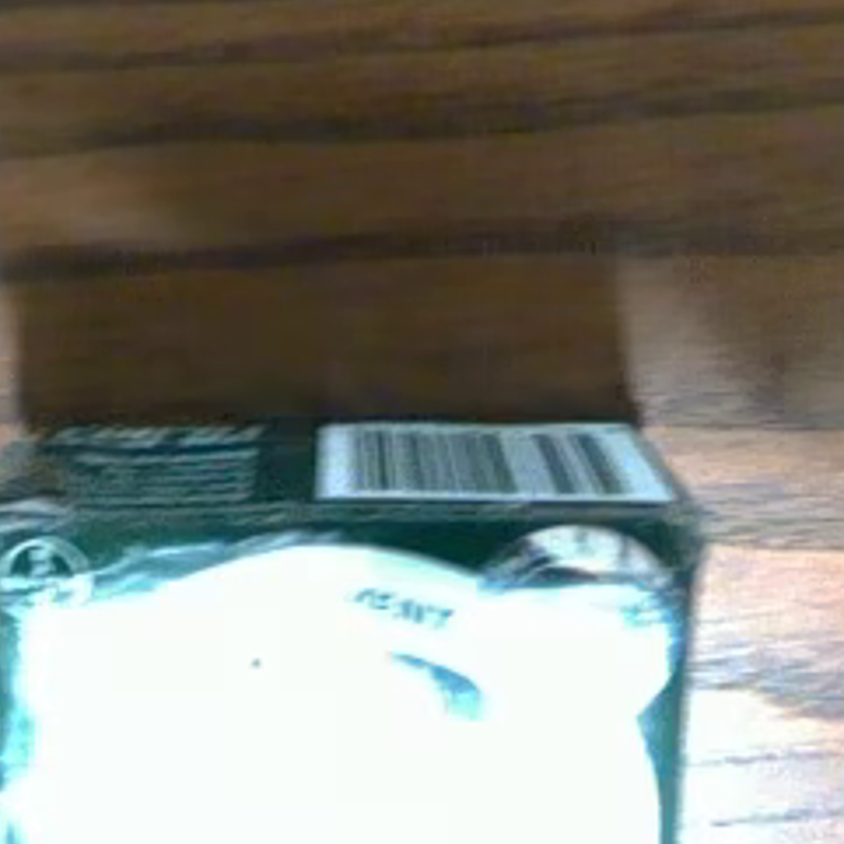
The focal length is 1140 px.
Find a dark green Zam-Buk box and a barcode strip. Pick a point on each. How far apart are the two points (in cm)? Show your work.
Dark green Zam-Buk box: at (341, 625), depth: about 9.0 cm
Barcode strip: at (386, 460), depth: about 10.3 cm
Offset across the image: about 1.2 cm
Depth offset = 10.3 - 9.0 = 1.3 cm
Total distance = sqrt(offset across the image^2 + depth offset^2) = sqrt(1.2^2 + 1.3^2) = 1.8 cm
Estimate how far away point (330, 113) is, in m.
0.111
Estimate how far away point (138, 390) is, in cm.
11.8
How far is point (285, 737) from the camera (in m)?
0.092
